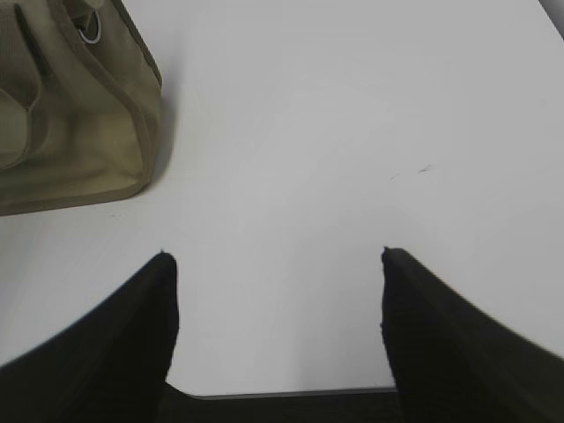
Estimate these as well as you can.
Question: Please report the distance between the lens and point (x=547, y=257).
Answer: about 13.1 in

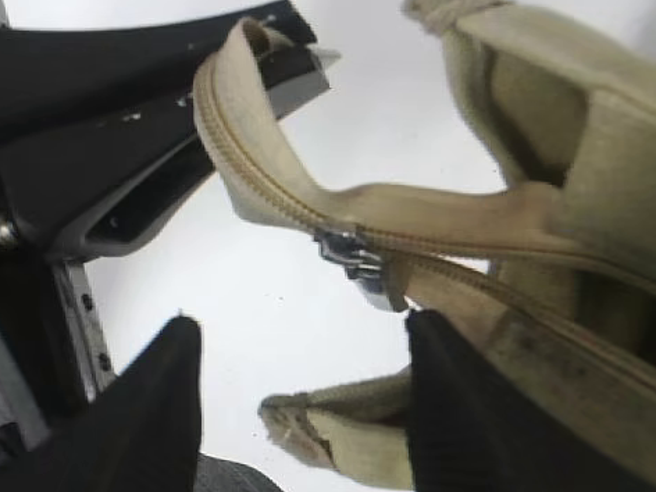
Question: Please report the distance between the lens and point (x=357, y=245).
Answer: about 4.8 in

